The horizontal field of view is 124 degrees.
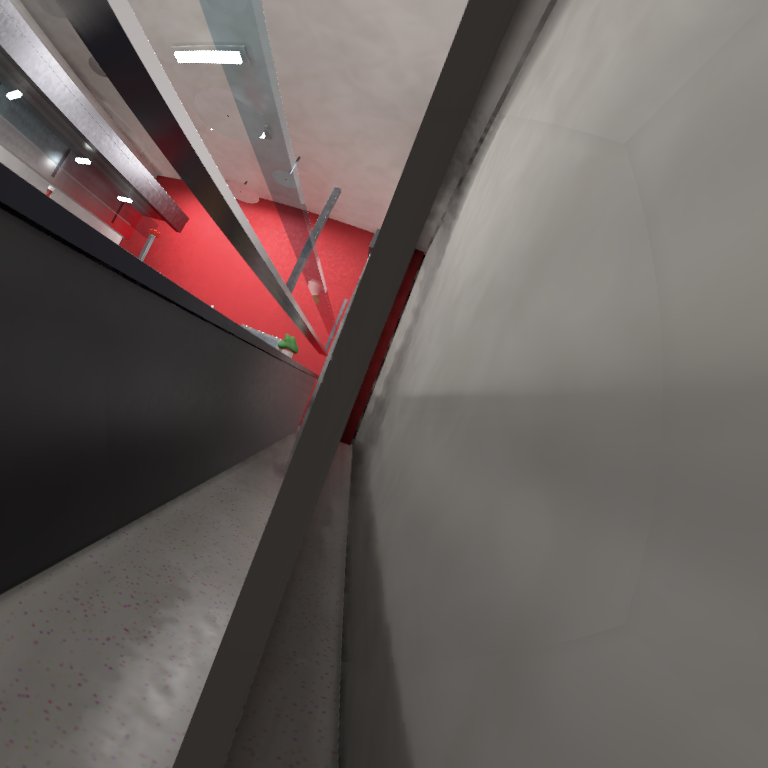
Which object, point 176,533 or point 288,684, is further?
point 176,533

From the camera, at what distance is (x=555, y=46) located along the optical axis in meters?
1.03

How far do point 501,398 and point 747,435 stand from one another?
48.4 centimetres

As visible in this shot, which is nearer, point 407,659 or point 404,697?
point 404,697

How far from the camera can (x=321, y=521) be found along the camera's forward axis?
7.113 feet

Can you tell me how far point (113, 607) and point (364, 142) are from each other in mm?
5026

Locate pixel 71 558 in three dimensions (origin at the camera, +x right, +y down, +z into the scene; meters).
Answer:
(-1.006, 0.562, 0.728)

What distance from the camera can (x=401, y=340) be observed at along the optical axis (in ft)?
13.53

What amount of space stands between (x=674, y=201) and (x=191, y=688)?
1.28m

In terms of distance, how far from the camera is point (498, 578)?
0.39 m

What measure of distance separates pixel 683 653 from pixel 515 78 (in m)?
3.77

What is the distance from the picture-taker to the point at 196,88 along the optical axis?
10.592 ft

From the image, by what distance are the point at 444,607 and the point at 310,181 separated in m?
6.27

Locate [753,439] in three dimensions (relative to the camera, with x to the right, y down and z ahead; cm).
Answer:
(24.3, 3.7, 14.1)

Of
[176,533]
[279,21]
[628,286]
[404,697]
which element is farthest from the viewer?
[279,21]

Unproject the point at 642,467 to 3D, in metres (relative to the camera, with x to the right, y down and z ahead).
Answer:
(0.223, 0.072, 0.244)

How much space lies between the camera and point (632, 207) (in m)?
0.36

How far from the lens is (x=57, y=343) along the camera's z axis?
571 millimetres

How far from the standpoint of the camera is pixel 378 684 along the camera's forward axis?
55.7 cm

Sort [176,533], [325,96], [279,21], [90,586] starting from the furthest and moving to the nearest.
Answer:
[325,96]
[279,21]
[176,533]
[90,586]

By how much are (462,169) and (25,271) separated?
178.90 inches

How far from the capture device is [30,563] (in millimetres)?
538

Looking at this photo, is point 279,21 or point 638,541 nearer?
point 638,541
